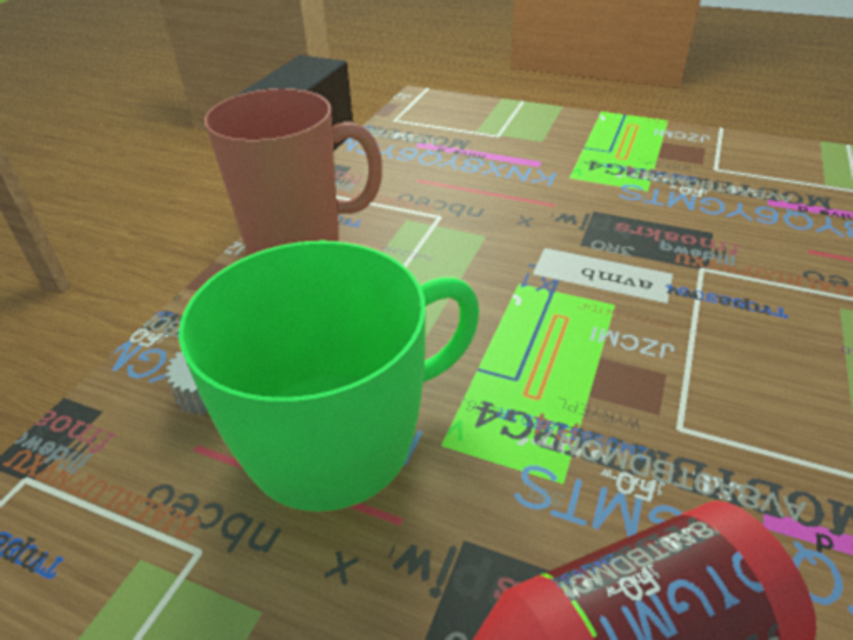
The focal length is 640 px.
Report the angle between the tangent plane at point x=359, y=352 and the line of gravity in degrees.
10
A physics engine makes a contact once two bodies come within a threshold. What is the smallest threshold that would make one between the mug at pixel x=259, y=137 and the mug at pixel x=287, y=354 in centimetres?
9.6
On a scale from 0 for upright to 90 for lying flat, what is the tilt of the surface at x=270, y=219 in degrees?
3
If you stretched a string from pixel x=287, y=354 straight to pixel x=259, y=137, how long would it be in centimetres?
18.1
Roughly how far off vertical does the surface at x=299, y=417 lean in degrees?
1
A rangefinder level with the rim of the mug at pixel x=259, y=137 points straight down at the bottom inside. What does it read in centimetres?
8.5
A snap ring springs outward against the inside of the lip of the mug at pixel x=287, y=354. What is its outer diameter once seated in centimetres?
9.6
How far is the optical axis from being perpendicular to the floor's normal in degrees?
41
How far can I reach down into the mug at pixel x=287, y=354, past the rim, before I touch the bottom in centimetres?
8.0
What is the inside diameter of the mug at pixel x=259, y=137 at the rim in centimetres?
7.4
